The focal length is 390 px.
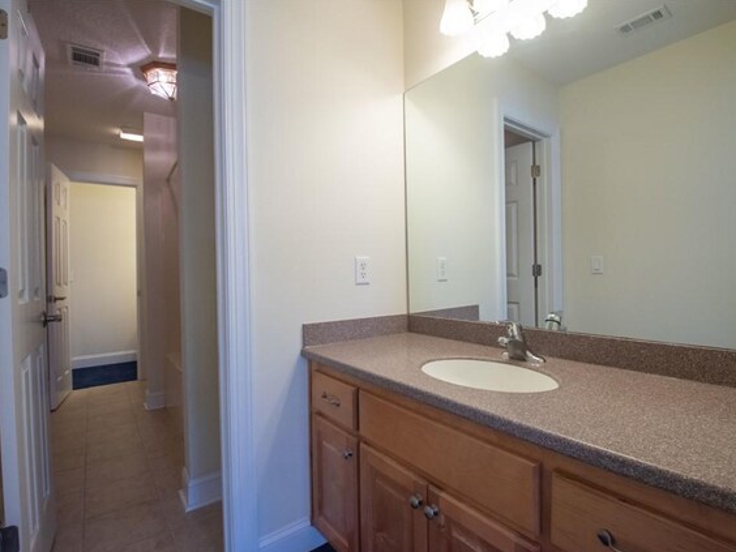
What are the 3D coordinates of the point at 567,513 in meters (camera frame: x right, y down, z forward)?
(0.36, 0.43, 0.69)

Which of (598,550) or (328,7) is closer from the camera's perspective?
(598,550)

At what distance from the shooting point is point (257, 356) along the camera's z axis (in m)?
1.40

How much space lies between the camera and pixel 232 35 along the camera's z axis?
1.33m

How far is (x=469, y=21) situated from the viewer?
1.50m

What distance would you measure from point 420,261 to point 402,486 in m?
0.98

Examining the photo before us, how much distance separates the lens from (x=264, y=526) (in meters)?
1.43

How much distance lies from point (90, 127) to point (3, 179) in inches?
123

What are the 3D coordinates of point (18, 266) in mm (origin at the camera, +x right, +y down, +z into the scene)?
(-1085, -28, 1213)

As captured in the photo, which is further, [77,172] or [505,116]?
[77,172]

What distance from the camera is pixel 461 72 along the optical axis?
1.64m

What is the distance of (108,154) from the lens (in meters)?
4.03

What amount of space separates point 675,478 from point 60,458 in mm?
3025

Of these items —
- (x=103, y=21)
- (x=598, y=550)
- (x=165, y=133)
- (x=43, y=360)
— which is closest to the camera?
(x=598, y=550)

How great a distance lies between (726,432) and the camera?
665mm

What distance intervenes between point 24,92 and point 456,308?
178cm

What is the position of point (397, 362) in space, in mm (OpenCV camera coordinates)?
(96, 281, 1253)

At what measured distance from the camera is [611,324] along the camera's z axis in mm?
1185

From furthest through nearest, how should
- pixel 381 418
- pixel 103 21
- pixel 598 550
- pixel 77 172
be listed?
pixel 77 172 → pixel 103 21 → pixel 381 418 → pixel 598 550

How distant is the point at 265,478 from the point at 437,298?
1.00 m

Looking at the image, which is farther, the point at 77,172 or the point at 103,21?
the point at 77,172

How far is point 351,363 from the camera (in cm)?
124

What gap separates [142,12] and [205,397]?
6.74ft
